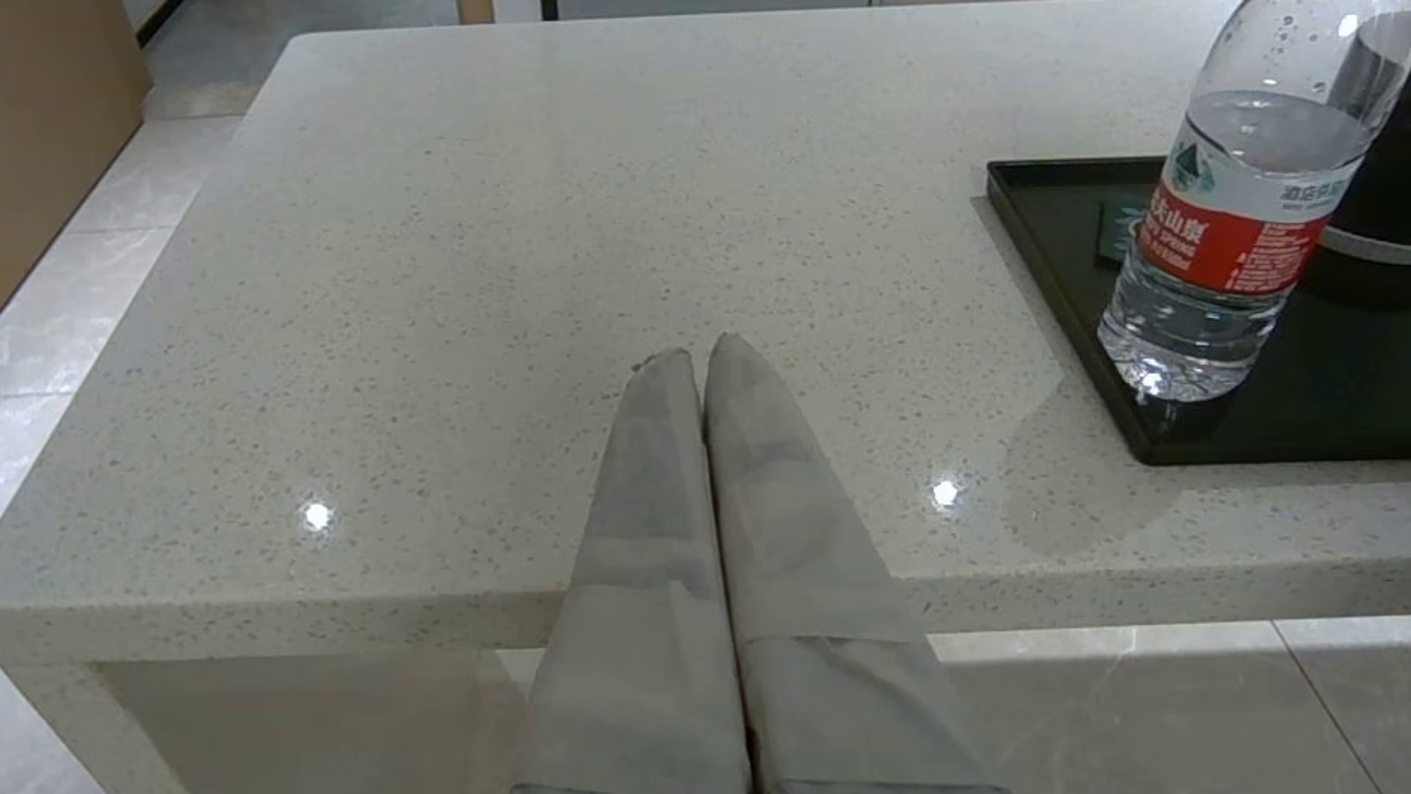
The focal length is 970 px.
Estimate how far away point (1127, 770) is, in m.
1.193
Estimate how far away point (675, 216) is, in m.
0.579
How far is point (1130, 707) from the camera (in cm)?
124.7
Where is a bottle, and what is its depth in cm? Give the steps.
Location: (1250, 167)
Edges: (1191, 89), (1352, 175)
Apparent size = sqrt((1352 - 1191)^2 + (175 - 89)^2) = 183 px
Actual size: about 6.5 cm
Distance from the camera = focal length * actual size / apparent size = 970 * 6.5 / 183 = 34.5 cm
